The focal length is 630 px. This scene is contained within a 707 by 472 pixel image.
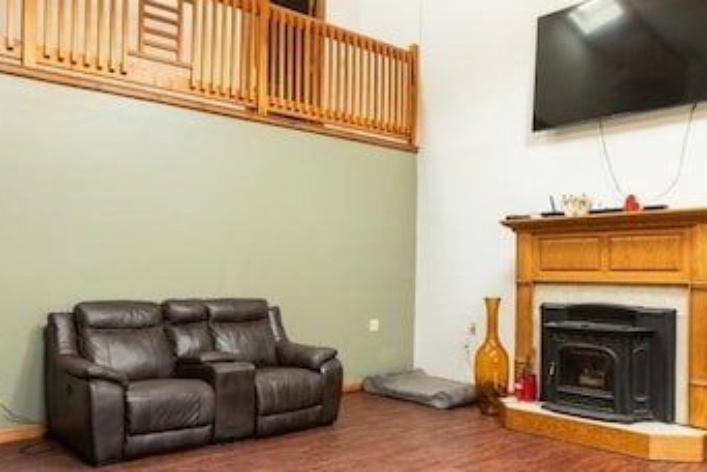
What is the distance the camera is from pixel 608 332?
14.5 ft

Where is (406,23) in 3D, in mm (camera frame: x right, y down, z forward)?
(571, -2287, 7021)

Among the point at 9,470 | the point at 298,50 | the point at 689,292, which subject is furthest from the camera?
the point at 298,50

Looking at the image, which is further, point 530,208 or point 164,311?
point 530,208

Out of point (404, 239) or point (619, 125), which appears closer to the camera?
point (619, 125)

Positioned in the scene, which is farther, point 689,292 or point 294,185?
point 294,185

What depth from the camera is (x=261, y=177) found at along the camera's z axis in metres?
5.53

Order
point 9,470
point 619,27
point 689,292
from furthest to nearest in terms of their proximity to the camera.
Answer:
point 619,27
point 689,292
point 9,470

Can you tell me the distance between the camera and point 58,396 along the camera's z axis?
4.03 meters

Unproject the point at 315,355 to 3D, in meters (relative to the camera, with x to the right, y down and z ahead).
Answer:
(-0.29, 0.90, 4.71)

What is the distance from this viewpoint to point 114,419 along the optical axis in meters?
3.64

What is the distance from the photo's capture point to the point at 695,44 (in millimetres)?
4575

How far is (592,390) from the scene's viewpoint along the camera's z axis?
4511 millimetres

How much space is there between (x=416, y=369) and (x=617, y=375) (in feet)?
8.19

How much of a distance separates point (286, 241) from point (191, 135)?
1230mm

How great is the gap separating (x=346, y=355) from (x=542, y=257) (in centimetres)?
210

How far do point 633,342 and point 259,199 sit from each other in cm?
316

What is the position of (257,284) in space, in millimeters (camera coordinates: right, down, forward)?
(-836, 431, 5475)

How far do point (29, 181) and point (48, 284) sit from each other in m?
0.72

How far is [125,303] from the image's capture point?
456 cm

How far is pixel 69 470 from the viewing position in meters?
3.53

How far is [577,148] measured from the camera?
17.5ft

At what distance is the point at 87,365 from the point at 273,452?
4.13 feet
